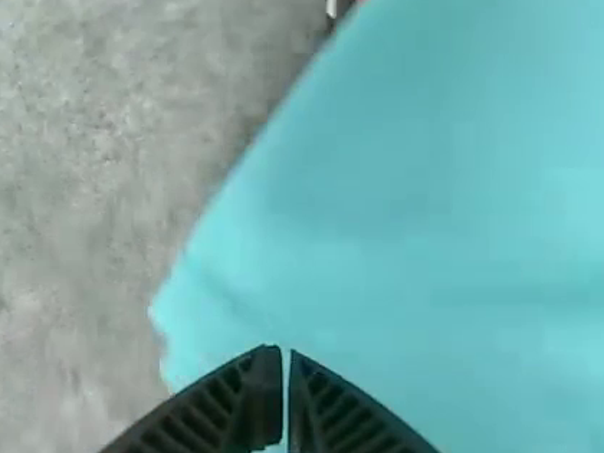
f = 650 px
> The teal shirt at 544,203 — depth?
16.4 cm
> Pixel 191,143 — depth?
21.1 cm
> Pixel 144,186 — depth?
21.3 cm
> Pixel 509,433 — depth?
16.7 cm
